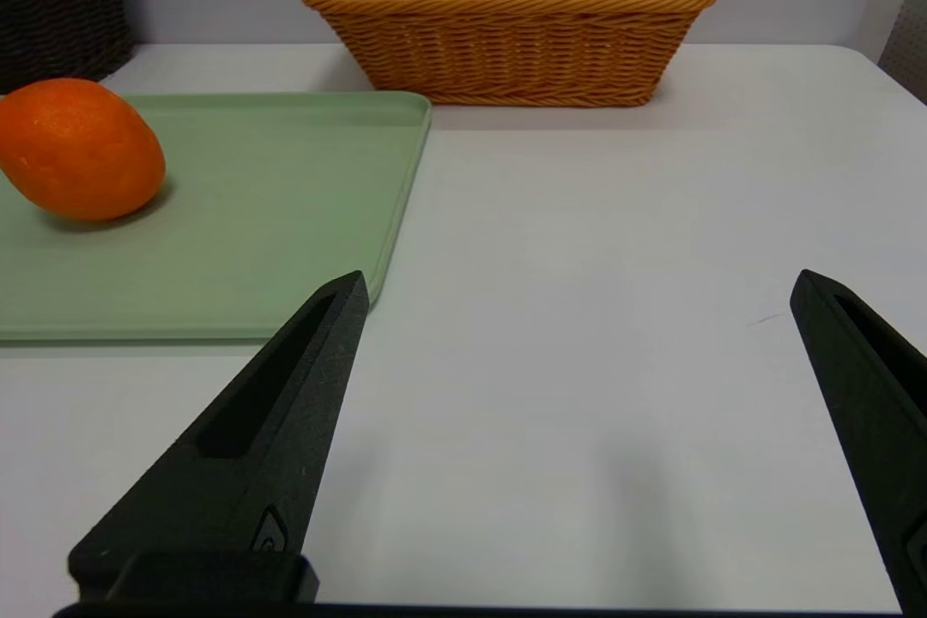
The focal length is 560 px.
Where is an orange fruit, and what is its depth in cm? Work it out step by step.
Pixel: (76, 153)
Endpoints: (20, 193), (130, 105)
Span in pixels = √((130 - 20)² + (193 - 105)²) = 141 px
Physical span ≈ 7.2 cm
Depth = focal length · physical span / span in pixels = 560 · 7.2 / 141 = 28.6 cm
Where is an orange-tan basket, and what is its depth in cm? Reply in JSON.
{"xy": [474, 52], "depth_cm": 41.1}
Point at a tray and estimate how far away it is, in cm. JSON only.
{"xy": [271, 217], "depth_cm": 33.0}
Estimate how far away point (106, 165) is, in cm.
29.8
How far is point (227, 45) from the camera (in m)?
0.566
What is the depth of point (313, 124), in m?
0.423
